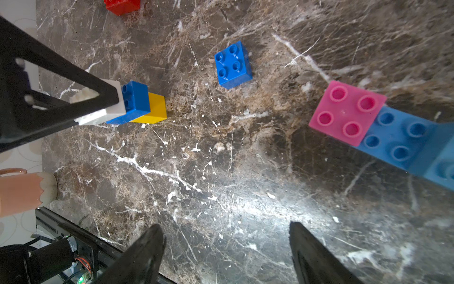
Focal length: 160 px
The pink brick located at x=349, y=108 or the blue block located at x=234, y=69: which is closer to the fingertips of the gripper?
pink brick
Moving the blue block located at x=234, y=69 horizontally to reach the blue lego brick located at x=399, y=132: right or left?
right
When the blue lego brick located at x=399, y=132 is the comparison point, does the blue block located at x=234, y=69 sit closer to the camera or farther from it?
farther
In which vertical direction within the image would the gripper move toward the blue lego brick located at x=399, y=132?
up
